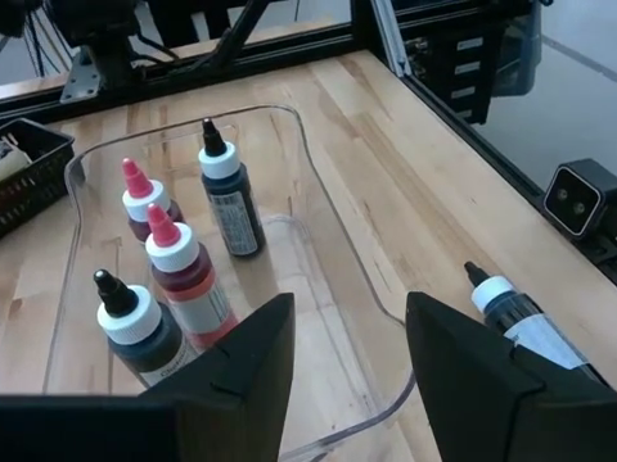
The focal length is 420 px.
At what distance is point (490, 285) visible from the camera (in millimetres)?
274

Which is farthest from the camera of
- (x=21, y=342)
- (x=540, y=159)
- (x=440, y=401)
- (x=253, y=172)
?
(x=540, y=159)

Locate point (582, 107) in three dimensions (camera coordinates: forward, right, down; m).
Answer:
(1.880, 1.265, -0.571)

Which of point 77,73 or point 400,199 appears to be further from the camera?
point 77,73

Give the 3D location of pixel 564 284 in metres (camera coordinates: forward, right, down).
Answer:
(0.301, 0.189, 0.039)

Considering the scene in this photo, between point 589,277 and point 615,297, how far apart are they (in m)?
0.021

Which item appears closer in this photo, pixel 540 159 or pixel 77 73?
pixel 77 73

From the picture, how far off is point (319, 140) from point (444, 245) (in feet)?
0.660

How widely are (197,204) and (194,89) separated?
25.9 cm

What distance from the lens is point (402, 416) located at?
0.249m

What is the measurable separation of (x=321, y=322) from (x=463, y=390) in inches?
9.17

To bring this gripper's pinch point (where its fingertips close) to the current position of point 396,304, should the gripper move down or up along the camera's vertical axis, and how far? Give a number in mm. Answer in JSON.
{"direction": "down", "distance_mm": 35}

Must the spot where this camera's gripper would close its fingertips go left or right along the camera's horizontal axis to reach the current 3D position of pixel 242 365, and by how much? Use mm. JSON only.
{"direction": "left", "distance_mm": 23}

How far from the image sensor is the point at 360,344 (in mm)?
287

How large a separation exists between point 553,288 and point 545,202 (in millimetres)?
81

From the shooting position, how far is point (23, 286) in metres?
0.362

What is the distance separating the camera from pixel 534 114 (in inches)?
74.02

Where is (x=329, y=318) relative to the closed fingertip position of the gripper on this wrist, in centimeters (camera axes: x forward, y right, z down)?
(19.5, 0.3, 4.4)

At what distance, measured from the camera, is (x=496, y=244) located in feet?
1.100

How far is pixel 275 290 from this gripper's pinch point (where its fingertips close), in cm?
22.4

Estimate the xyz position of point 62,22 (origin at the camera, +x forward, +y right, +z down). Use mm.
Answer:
(503, -296, -251)

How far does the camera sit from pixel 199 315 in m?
0.267

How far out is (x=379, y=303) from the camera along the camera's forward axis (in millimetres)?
308

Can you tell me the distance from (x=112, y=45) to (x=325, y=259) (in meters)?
0.438

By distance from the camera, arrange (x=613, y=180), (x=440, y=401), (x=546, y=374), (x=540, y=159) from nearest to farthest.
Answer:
(x=546, y=374), (x=440, y=401), (x=613, y=180), (x=540, y=159)

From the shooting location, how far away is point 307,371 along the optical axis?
277 mm

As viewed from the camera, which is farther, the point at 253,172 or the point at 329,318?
the point at 253,172
